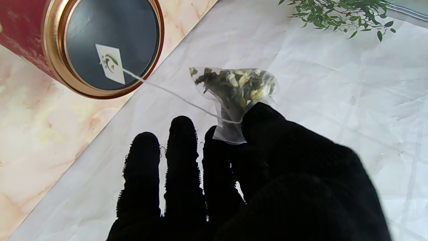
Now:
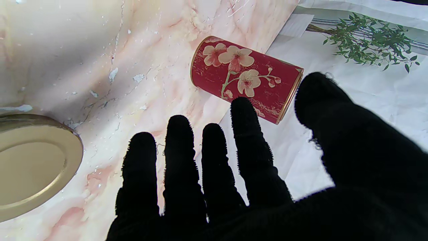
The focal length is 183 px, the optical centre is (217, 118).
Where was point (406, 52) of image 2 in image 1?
[381, 16]
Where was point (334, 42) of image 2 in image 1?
[292, 2]
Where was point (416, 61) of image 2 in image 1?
[392, 27]
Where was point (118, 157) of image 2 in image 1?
out of view
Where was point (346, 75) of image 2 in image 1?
[301, 43]
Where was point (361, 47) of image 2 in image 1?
[325, 9]
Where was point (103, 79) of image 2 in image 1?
out of view
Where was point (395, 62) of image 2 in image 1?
[365, 28]
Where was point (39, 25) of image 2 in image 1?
out of view
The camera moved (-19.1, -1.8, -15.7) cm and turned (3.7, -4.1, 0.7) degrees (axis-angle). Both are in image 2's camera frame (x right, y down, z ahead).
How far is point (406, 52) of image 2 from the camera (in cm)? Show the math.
In image 1: (381, 16)
Lens distortion: too large to triangulate
Depth by eye ~ 62.0 cm
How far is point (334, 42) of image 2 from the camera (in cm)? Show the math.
In image 1: (292, 2)
Lens distortion: small
With the camera's turn undone = (292, 2) rotated by (-3.7, 4.1, -0.7) degrees = (303, 14)
Shift in x = 303 - 334 = -31 px
Pixels from centre = 303 - 217 = 86 px
Depth = (focal length * move right - pixels from centre * move ahead) / shift = (183 * (-19.1) - 86 * (-15.7)) / (-31) = (-3495.3 - (-1350.2)) / (-31) = -2145.1 / (-31) = 69.2 cm
